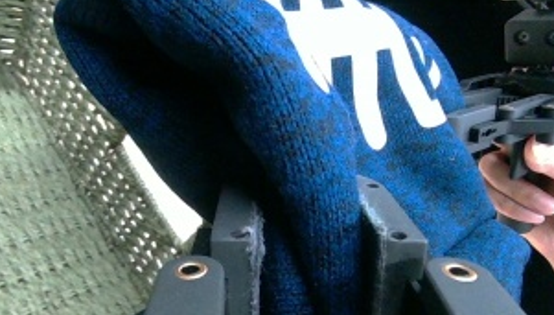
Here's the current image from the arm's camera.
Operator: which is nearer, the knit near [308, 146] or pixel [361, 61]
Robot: knit near [308, 146]
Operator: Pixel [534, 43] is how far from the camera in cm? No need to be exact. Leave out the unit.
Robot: 27
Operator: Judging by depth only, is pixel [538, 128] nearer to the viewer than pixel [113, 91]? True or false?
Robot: False
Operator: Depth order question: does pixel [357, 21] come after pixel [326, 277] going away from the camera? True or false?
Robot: True
